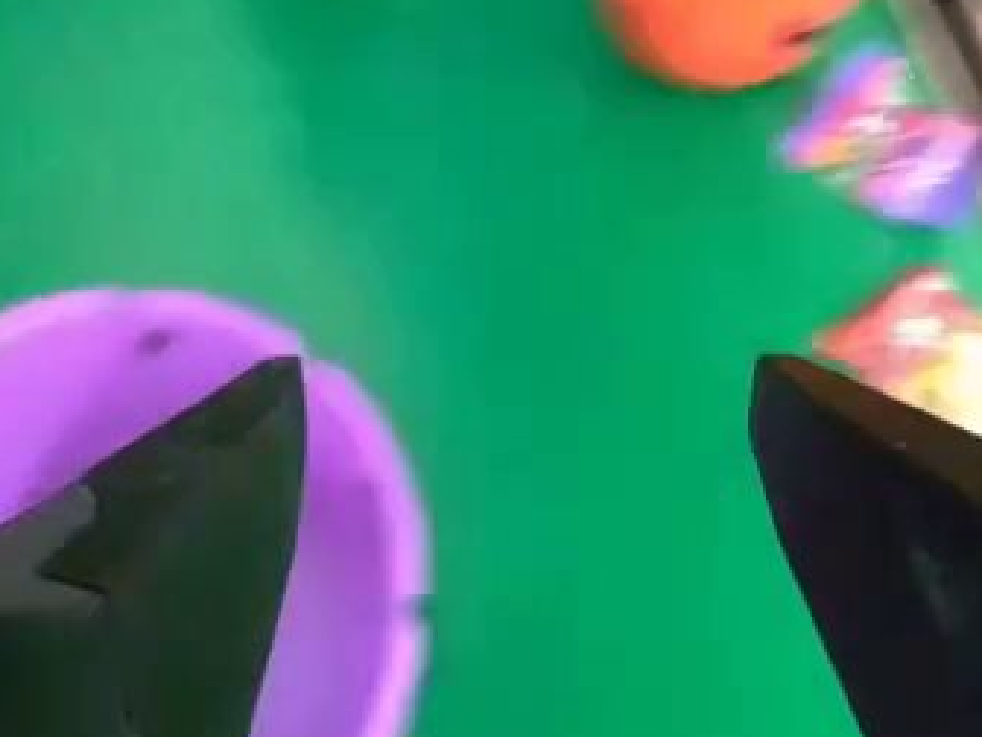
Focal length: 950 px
Question: To get to the purple bucket at pixel (x=51, y=381), must the purple packet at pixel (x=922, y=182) move right or left in the picture?
Answer: left

Question: Assuming the purple packet stays put, should the purple bucket at pixel (x=51, y=381) be carried down or up in the picture to reach it?
Answer: up

Question: Which is it for the purple packet to reach the purple bucket at pixel (x=51, y=381): farther from the camera, or closer to it?
Answer: closer

